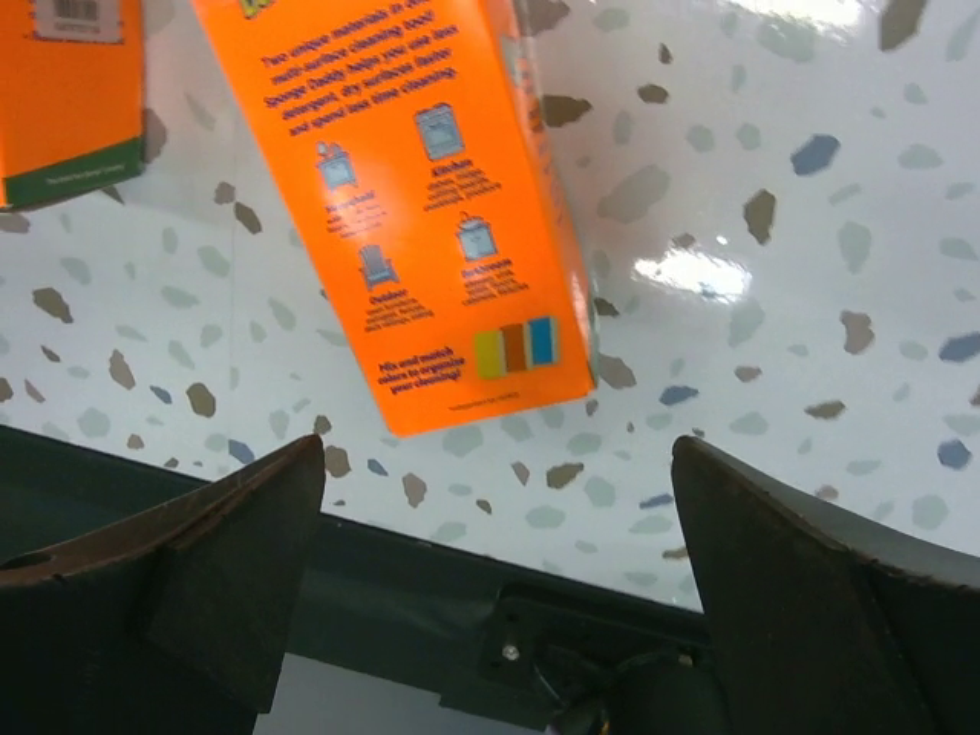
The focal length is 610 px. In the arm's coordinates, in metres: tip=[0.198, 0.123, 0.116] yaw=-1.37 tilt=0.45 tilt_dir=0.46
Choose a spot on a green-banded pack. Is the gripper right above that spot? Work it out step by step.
Green-banded pack: pixel (62, 92)
Where the gripper would land: (513, 381)
Offset right in the image ≈ -0.147 m
Offset up in the image ≈ 0.080 m
Image right, in the arm's axes = (cos(yaw), sin(yaw)) = (cos(-1.37), sin(-1.37)) = (0.199, -0.980)
Image up, in the arm's axes = (-sin(yaw), cos(yaw)) = (0.980, 0.199)
Move = offset right × image right + offset up × image up = -0.147 × (0.199, -0.980) + 0.080 × (0.980, 0.199) = (0.049, 0.160) m
Goal = tip + move = (0.198, 0.123) + (0.049, 0.160) = (0.247, 0.283) m
Distance to move = √(0.049² + 0.160²) = 0.167 m
Lined up (within 0.02 m)? 0.167 ≥ 0.02, so no
